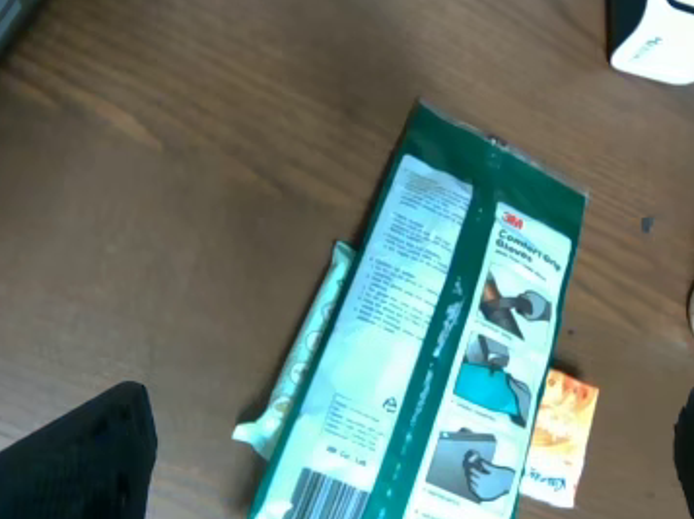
Is it an upward or downward move in the gripper's image to point at the package at <399, 457>?
=> down
Along the approach vector, what's the offset from the TCP to the package at <399, 457> (cm)?
=> 16.4
What lateral offset separates the package at <399, 457> from the gripper's fingertips (cm)?
=> left: 0.5
